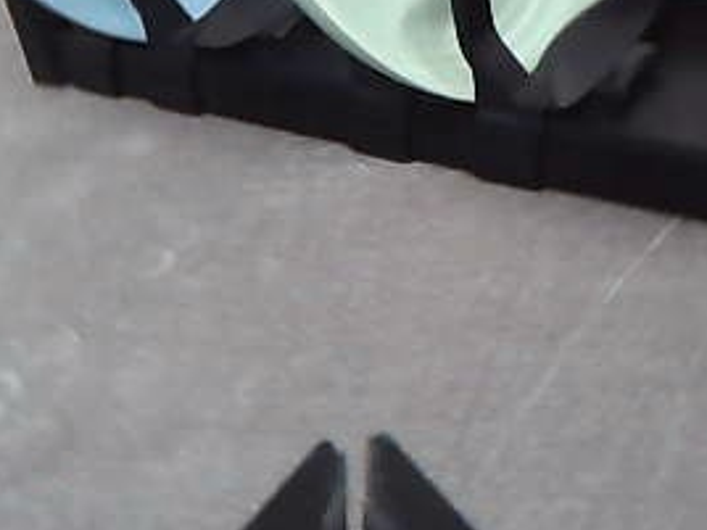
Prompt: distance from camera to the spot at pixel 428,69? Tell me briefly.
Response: About 37.3 centimeters from the camera.

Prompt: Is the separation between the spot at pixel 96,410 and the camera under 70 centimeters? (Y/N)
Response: Y

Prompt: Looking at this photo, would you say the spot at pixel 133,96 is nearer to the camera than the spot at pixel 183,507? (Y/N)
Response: N

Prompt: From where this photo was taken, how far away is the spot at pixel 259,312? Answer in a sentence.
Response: It's about 34.7 centimeters away.

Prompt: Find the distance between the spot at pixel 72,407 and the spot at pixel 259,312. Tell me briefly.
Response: Looks like 5.9 centimeters.

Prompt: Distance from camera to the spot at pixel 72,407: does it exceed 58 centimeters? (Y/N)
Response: N

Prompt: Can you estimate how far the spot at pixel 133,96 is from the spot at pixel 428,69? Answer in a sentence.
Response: My estimate is 14.7 centimeters.

